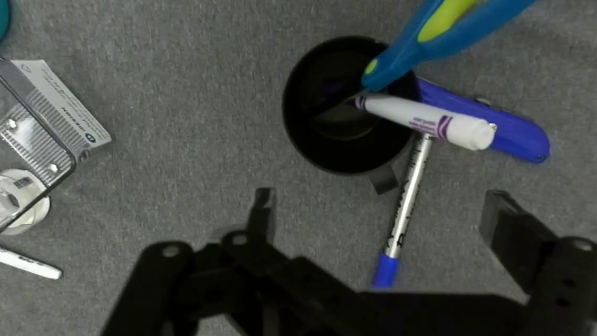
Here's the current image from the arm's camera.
Of point 451,132 and point 87,214, which is a longer way from the camera? Answer in a sentence.
The more distant is point 87,214.

For point 542,0 and point 11,274, which is farther from the camera? Answer in a sentence.
Point 11,274 lies farther out.

Does point 83,29 appear closer to the camera than point 548,304 in this picture?
No

